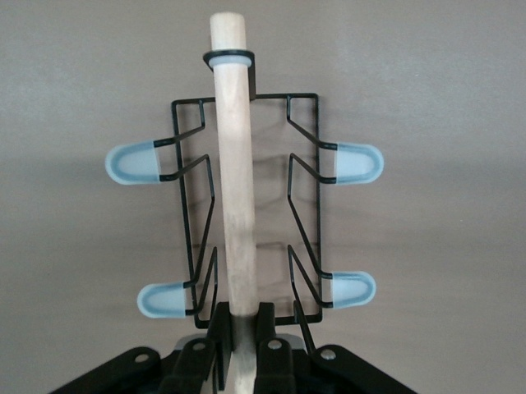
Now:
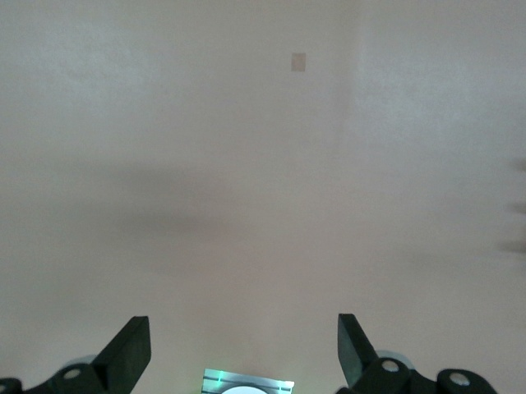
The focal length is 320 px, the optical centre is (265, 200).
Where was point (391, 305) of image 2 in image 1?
out of view
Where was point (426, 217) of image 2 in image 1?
[486, 301]
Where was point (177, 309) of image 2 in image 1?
out of view
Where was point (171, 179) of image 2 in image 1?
[28, 287]
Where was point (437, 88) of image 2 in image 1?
[488, 73]
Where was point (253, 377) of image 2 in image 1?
out of view
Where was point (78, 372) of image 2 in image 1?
on the gripper
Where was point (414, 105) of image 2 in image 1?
[448, 109]
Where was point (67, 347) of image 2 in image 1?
out of view
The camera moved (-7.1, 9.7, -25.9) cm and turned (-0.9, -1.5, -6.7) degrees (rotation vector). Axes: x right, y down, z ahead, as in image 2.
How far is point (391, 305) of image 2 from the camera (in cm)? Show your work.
In image 1: out of view, so can't triangulate
Estimated depth ≈ 63.3 cm
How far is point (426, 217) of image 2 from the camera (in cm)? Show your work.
In image 1: (486, 301)
Lens distortion: small
Without the rotation = (486, 301) rotated by (0.9, 1.5, 6.7) degrees = (484, 323)
Shift in y = 323 - 217 = 106 px
Pixels from centre = 323 - 200 = 123 px
Depth = (focal length * move down - pixels from centre * move ahead) / shift = (320 * 9.7 - 123 * (-25.9)) / 106 = (3104 - (-3185.7)) / 106 = 6289.7 / 106 = 59.3 cm
